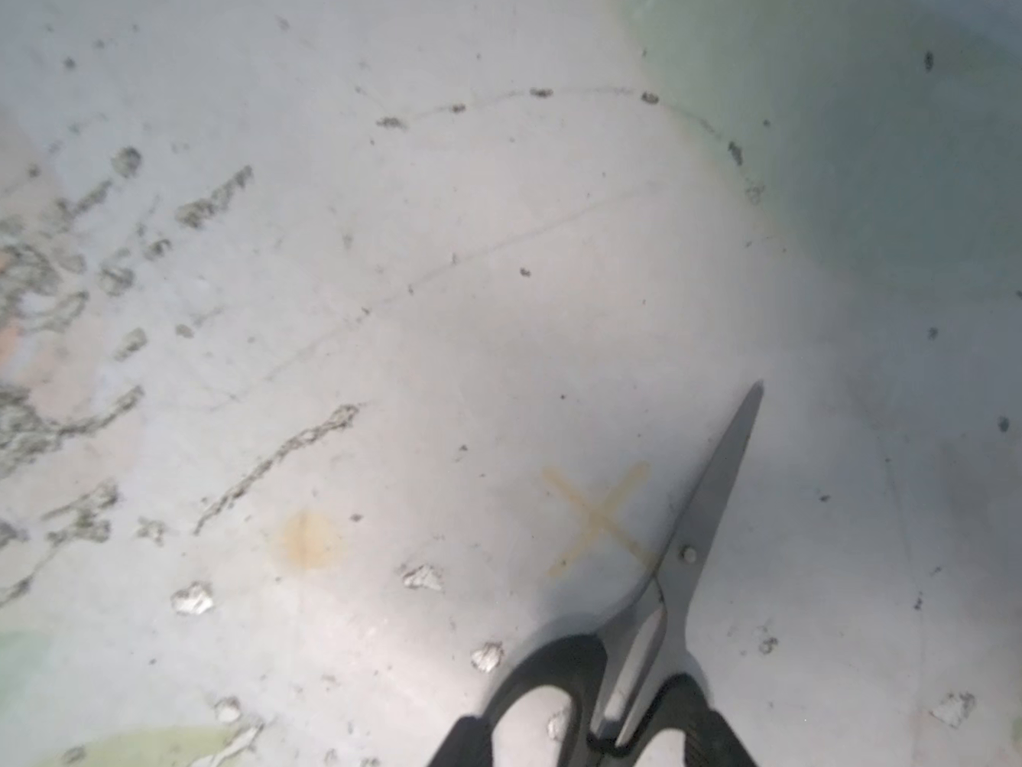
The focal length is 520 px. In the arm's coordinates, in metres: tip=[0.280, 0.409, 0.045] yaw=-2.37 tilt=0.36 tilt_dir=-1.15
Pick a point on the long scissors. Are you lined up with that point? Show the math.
Long scissors: at (580, 664)
Where the gripper would land: (561, 652)
Error right in the picture ≈ 0.004 m
Error up in the picture ≈ -0.003 m
Picture right, in the arm's axes = (cos(yaw), sin(yaw)) = (cos(-2.37), sin(-2.37)) = (-0.717, -0.697)
Picture up, in the arm's axes = (-sin(yaw), cos(yaw)) = (0.697, -0.717)
Move = error right · picture right + error up · picture up = 0.004 · (-0.717, -0.697) + (-0.003) · (0.697, -0.717) = (-0.005, -0.001) m
Target = tip + move = (0.280, 0.409) + (-0.005, -0.001) = (0.275, 0.408) m
Length of the move = √((-0.005)² + (-0.001)²) = 0.005 m
Lined up (within 0.02 m)? 0.005 < 0.02, so yes
